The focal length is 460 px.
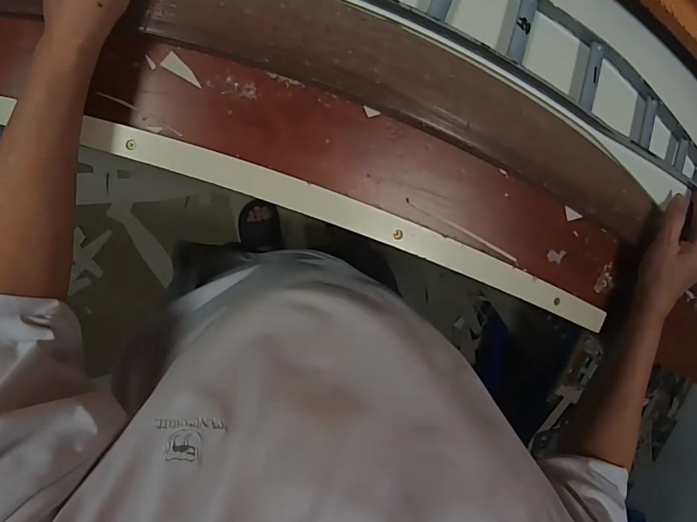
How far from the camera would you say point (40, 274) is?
0.24m

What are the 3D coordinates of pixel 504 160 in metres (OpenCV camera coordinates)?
(0.134, -0.086, 0.363)

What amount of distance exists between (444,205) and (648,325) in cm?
24.7

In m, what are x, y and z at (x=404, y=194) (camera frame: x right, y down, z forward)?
(0.048, -0.055, 0.375)

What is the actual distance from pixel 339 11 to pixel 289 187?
0.474ft

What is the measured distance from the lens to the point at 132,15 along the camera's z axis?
0.30 meters

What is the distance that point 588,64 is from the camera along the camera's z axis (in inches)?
13.08

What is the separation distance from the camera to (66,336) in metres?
0.25

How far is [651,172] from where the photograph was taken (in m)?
0.38

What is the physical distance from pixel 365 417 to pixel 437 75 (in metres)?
0.26

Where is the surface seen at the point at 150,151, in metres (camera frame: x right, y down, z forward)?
(-0.145, -0.085, 0.311)

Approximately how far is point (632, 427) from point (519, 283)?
0.20m

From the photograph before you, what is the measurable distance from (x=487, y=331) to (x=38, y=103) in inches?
56.97

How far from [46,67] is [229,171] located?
0.514 ft

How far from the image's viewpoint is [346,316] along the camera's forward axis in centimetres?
32.8

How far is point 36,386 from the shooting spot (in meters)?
0.19

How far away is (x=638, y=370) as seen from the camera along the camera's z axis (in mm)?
381

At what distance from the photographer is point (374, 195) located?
370 mm
